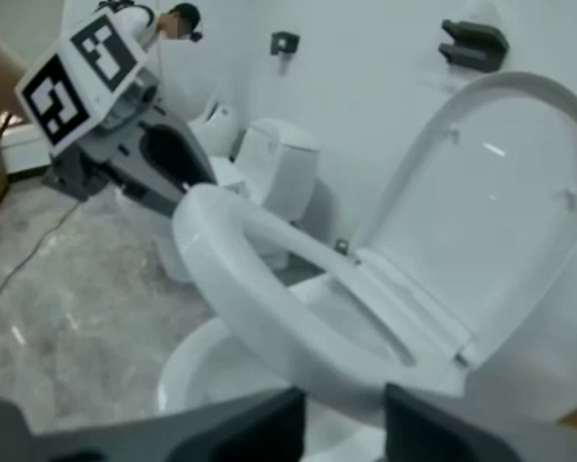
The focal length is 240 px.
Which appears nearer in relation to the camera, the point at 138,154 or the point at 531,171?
the point at 138,154

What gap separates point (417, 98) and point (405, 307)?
65.9 cm

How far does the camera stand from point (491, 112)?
34.7cm

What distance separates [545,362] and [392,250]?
21.39 inches

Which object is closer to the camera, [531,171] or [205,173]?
[205,173]

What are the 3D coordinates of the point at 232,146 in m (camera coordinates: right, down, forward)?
(-0.416, -0.619, 1.780)

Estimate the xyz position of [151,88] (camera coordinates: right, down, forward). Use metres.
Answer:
(-0.121, -0.123, 0.192)

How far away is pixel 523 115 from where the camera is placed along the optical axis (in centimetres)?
29.8

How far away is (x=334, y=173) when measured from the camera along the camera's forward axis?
3.505 ft

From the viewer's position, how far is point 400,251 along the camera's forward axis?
0.513 meters

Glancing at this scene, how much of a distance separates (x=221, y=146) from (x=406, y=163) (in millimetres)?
1468

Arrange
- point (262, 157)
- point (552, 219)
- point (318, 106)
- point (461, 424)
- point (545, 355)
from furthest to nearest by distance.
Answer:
point (318, 106) > point (262, 157) > point (545, 355) > point (552, 219) > point (461, 424)

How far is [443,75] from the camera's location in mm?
579

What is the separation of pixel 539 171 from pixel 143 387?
1155 millimetres

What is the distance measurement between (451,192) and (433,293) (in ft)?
0.718

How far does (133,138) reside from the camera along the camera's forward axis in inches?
7.81

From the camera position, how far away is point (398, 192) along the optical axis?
1.683 ft

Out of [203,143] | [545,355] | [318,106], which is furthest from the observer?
[203,143]

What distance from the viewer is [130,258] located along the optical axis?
1.133 metres

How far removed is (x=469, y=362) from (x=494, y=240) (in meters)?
0.241

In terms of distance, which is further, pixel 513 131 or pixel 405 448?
pixel 513 131

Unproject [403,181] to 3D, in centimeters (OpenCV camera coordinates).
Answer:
(25.2, -11.9, 50.0)

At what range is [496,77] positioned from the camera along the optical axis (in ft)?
1.040
